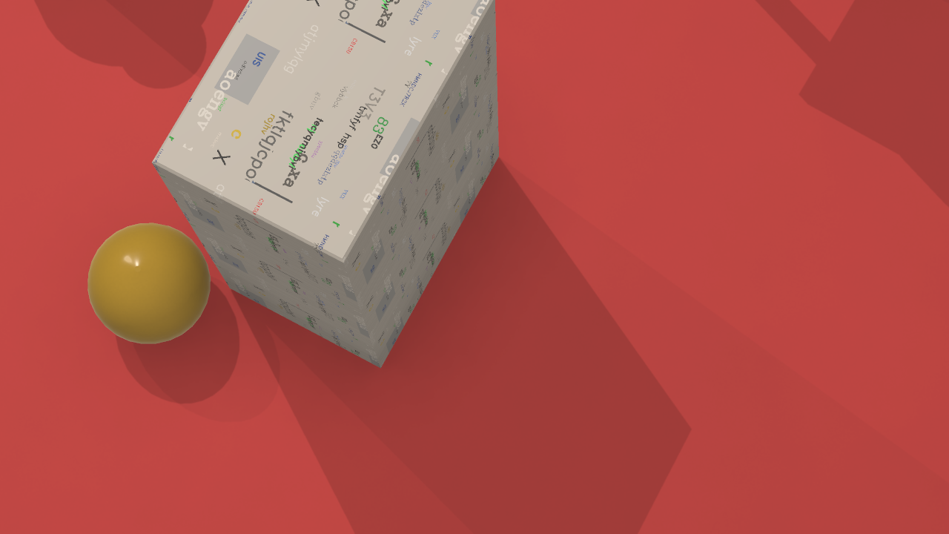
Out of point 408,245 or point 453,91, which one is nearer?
point 453,91

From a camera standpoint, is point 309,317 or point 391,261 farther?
point 309,317

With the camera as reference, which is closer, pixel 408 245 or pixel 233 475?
pixel 408 245

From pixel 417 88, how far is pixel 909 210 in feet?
0.77

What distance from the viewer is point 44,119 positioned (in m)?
0.72

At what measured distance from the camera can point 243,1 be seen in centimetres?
72.8

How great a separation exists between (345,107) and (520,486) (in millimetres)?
187

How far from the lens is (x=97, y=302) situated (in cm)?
66.8

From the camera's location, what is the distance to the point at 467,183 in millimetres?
674

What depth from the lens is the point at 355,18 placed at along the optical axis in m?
0.56

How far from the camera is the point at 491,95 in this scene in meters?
0.63

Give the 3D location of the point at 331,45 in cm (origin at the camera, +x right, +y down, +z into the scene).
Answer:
(-4.1, -6.4, 55.6)

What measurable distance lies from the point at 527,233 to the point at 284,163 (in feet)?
0.57

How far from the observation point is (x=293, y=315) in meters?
0.68

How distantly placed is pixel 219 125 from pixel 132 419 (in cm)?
17.6

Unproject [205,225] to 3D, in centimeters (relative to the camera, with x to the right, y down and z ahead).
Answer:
(-8.4, -1.3, 60.2)

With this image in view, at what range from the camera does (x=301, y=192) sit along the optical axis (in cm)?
54.6
